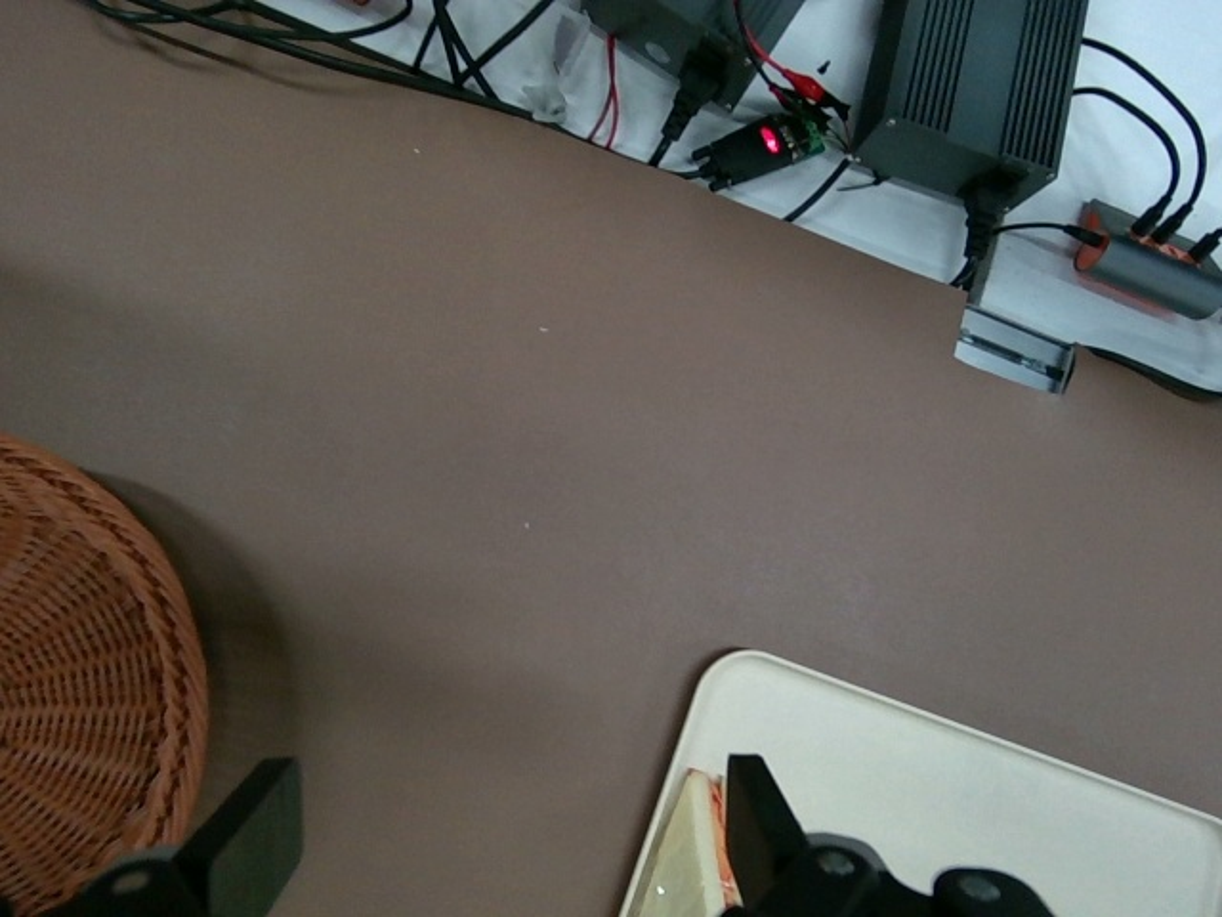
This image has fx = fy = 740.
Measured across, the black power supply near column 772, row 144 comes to 3.1 centimetres.
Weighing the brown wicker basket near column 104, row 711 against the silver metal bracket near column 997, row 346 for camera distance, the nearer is the brown wicker basket.
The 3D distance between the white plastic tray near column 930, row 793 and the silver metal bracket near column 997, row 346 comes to 29.0 centimetres.
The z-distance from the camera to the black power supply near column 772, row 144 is 46.2 centimetres.
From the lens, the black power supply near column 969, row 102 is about 45.2 centimetres away.
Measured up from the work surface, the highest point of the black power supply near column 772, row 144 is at 2.6 centimetres.
